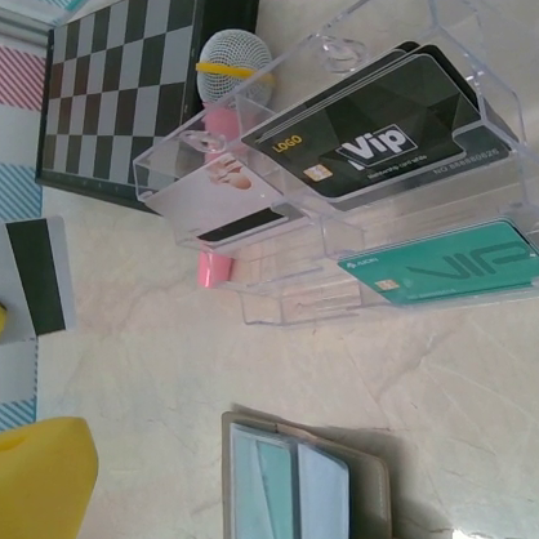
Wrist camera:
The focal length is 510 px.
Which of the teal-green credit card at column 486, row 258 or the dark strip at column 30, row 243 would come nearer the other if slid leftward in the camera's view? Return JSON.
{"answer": "the teal-green credit card"}
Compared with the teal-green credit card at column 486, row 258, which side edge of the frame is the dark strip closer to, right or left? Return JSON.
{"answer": "left"}
